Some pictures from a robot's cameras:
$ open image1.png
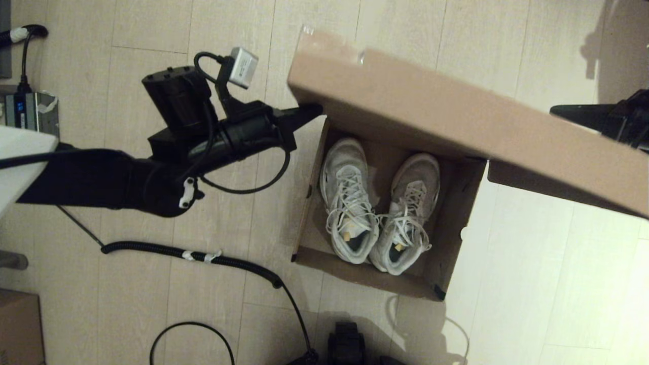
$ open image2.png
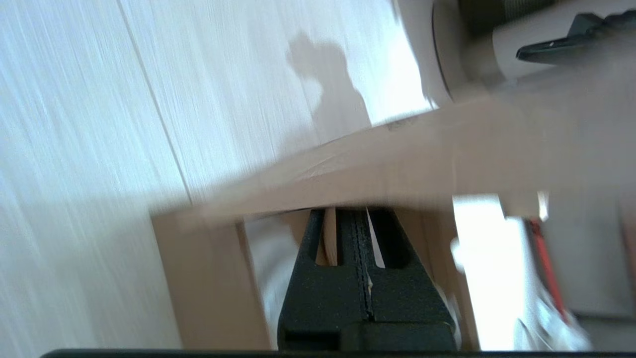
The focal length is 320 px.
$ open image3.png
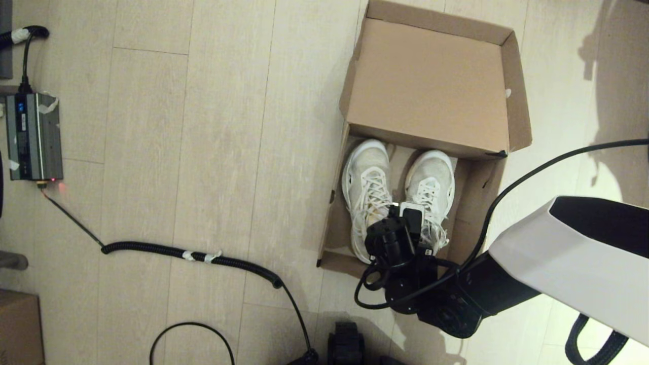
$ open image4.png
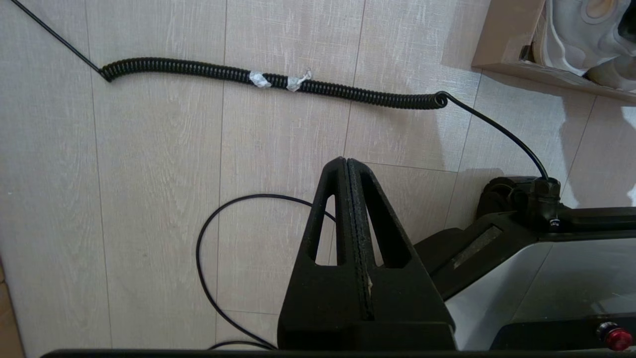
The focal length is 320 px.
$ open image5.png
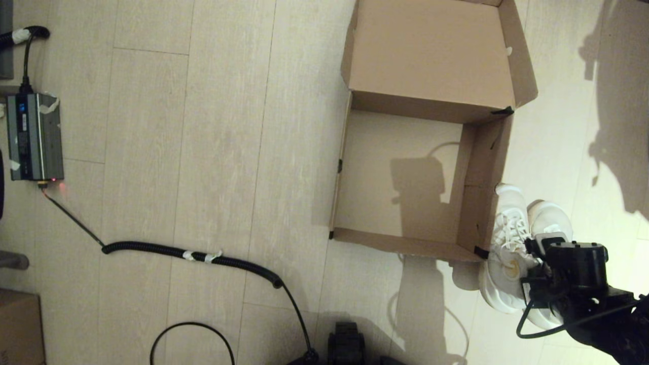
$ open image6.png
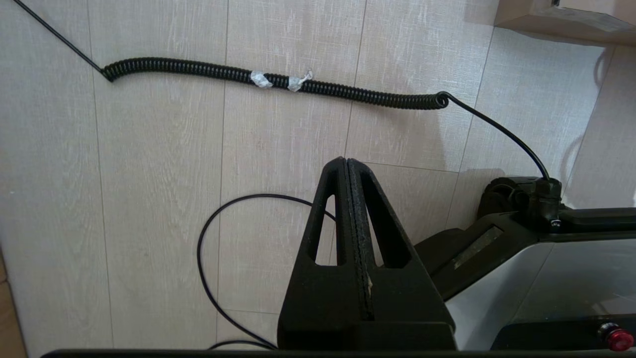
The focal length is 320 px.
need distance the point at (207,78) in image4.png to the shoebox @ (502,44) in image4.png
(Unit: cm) 44.0cm.
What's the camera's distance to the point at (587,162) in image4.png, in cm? 56.1cm.
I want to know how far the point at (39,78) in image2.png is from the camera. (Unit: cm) 22.2cm.
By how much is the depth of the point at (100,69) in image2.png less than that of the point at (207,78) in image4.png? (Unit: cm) 28.3cm.
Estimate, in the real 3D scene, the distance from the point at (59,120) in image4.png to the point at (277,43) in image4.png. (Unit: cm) 37.3cm.
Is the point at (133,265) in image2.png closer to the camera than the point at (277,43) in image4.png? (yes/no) Yes.
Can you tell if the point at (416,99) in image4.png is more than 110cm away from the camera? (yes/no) No.
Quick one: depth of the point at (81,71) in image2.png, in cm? 22.3cm.
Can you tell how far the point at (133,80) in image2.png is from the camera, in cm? 23.4cm.
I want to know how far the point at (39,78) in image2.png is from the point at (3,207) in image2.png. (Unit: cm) 9.5cm.
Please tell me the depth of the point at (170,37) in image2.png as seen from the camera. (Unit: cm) 24.6cm.
